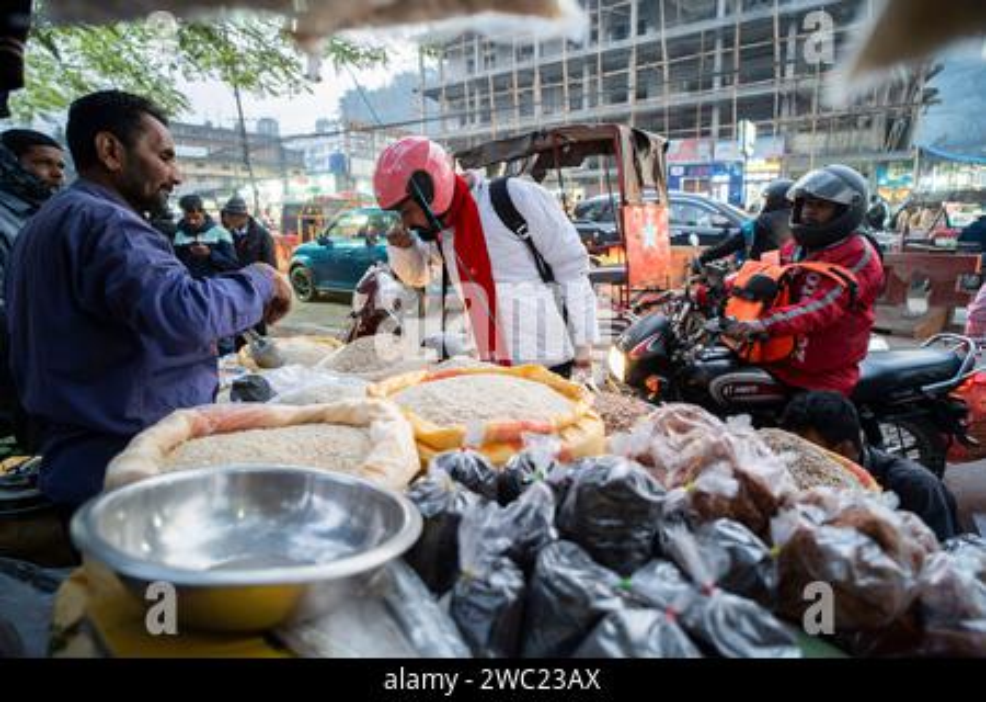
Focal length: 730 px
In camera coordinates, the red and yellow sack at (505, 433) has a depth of 55.7 inches.
